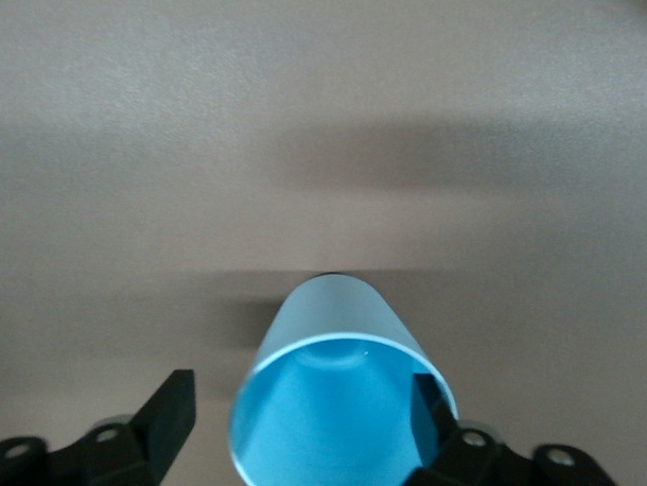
From where the picture was taken, the spot at (425, 415) is about 12.9 cm away.
Checking the spot at (565, 316) against the spot at (636, 108), the one with less depth is the spot at (636, 108).
The distance between the lens and the spot at (190, 146) is 19.2 cm.
From the look of it, the spot at (542, 441) is 23.9 cm from the camera.
The spot at (1, 305) is at a depth of 21.5 cm.
The depth of the spot at (520, 346) is 22.1 cm.
